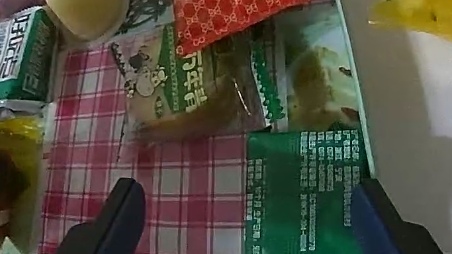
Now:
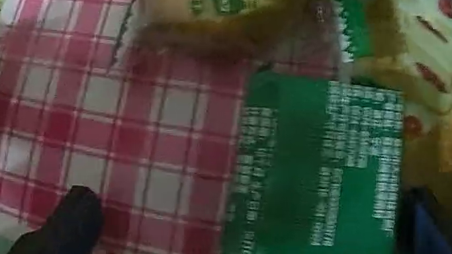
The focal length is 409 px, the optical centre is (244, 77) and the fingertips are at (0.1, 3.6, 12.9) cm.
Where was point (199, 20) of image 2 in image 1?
[162, 121]
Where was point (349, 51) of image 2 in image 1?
[268, 117]
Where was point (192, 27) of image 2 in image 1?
[161, 125]
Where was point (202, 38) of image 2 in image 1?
[174, 129]
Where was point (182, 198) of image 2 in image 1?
[181, 244]
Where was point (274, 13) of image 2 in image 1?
[212, 103]
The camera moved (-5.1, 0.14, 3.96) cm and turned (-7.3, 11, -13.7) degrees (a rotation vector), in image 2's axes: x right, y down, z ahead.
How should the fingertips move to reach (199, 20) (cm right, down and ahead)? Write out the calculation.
In image 1: (162, 121)
Lens distortion: small
With the camera's turn undone = (162, 121) rotated by (7.3, -11, 13.7) degrees = (75, 39)
Disparity in x = 75 - 199 = -124 px
Pixels from centre = 75 - 244 = -169 px
Depth = (focal length * move right - pixels from centre * move ahead) / disparity = (409 * (-5.1) - (-169) * 3.96) / (-124) = (-2085.9 - (-669.24)) / (-124) = -1416.66 / (-124) = 11.4 cm
Right of the camera = (x - centre x) * depth / focal length = (199 - 244) * 11.4 / 409 = -1.3 cm
Down from the camera = (y - centre y) * depth / focal length = (20 - 77) * 11.4 / 409 = -1.6 cm
Offset = (right, down, depth) - fingertips = (-1.3, -1.6, 11.4) - (0.1, 3.6, 12.9) = (-1.4, -5.2, -1.5) cm
Between the fingers? no
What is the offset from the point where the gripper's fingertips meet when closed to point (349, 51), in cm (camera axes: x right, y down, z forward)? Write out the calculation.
In image 1: (268, 117)
Lens distortion: small
With the camera's turn undone = (268, 117) rotated by (7.3, -11, 13.7) degrees = (186, 60)
Disparity in x = 186 - 349 = -163 px
Pixels from centre = 186 - 244 = -58 px
Depth = (focal length * move right - pixels from centre * move ahead) / disparity = (409 * (-5.1) - (-58) * 3.96) / (-163) = (-2085.9 - (-229.68)) / (-163) = -1856.22 / (-163) = 11.4 cm
Right of the camera = (x - centre x) * depth / focal length = (349 - 244) * 11.4 / 409 = 2.9 cm
Down from the camera = (y - centre y) * depth / focal length = (51 - 77) * 11.4 / 409 = -0.7 cm
Offset = (right, down, depth) - fingertips = (2.9, -0.7, 11.4) - (0.1, 3.6, 12.9) = (2.8, -4.3, -1.5) cm
Between the fingers? no
